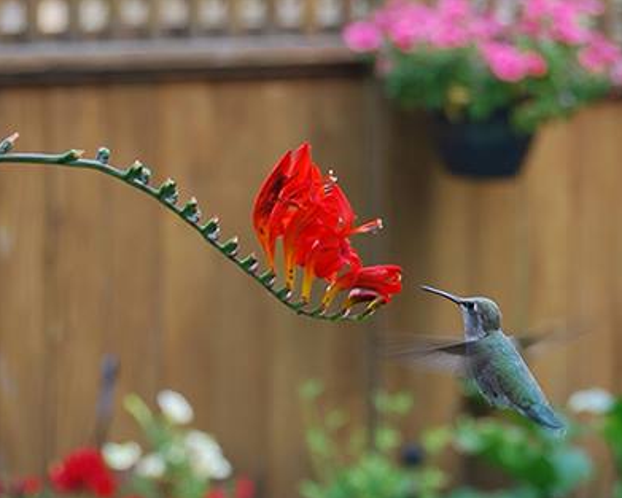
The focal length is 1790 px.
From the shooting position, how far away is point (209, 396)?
17.0ft

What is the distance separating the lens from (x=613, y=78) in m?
5.04

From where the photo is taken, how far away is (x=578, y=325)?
5.58 m

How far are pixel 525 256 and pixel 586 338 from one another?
34cm

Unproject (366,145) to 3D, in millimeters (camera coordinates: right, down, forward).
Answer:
(166, -308, 5338)

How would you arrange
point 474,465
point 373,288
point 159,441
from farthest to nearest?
point 474,465, point 159,441, point 373,288

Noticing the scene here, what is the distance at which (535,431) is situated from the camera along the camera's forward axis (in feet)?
16.4

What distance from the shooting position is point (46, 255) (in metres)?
4.99

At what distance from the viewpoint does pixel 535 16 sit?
198 inches

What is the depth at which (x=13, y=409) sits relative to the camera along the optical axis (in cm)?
496

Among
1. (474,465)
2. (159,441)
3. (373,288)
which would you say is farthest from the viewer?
(474,465)

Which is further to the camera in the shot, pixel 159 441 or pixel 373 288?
pixel 159 441

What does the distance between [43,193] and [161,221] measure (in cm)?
34

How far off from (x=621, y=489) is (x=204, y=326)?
1271 millimetres

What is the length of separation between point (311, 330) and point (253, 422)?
0.32 metres

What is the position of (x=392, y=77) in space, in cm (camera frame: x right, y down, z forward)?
(23, -48, 502)

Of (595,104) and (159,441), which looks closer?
(159,441)

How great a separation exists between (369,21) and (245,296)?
0.87 meters

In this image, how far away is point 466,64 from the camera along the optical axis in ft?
16.2

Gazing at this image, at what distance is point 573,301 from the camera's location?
5.57 meters

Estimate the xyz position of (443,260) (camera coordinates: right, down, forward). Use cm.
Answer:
(40, 3, 540)

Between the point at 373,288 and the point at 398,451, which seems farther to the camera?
the point at 398,451

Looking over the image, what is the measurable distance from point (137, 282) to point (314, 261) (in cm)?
375
